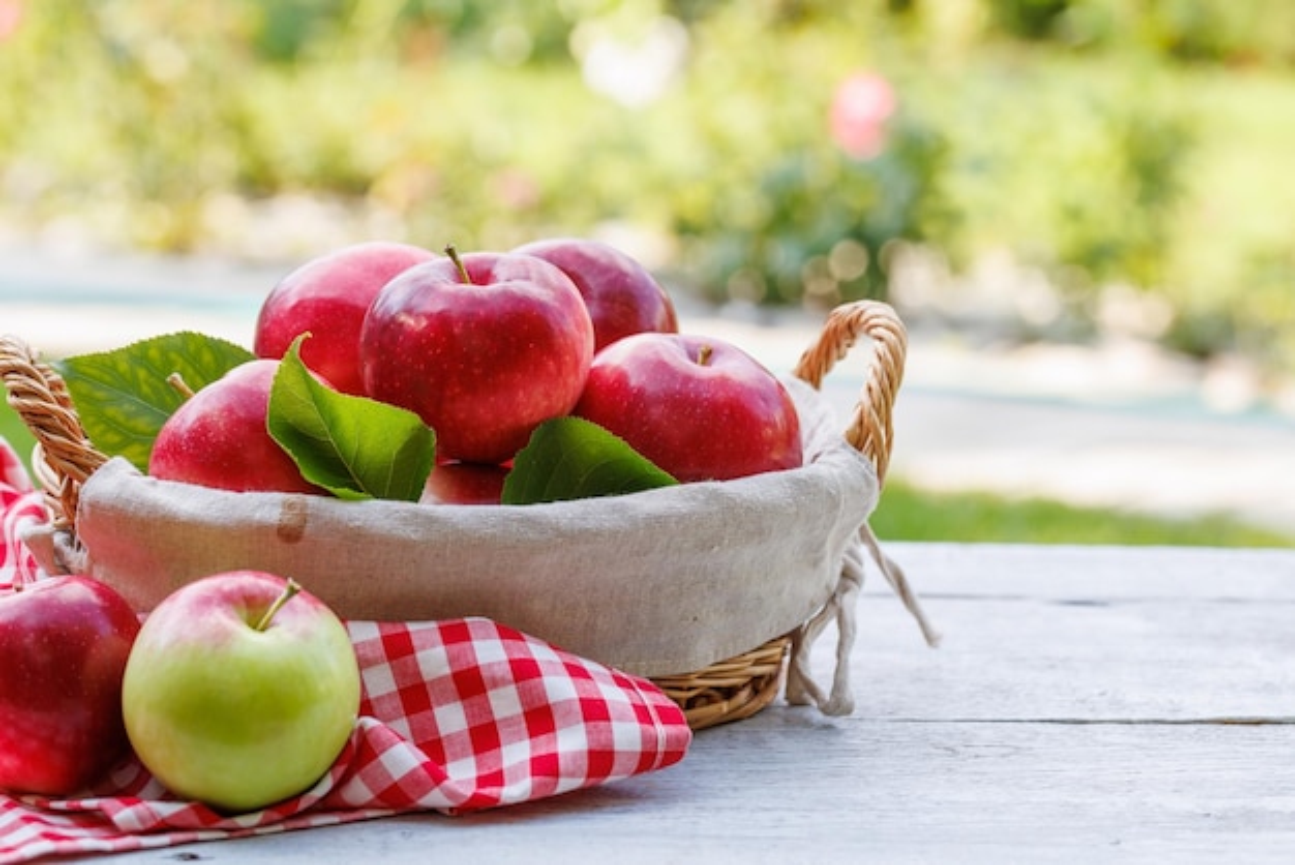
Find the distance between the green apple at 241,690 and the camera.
31.5 in.
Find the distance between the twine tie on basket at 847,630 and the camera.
37.6 in.
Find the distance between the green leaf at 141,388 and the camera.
37.4 in.
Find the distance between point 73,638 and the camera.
32.9 in.
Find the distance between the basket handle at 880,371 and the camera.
37.3 in.
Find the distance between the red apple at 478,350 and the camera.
36.0 in.
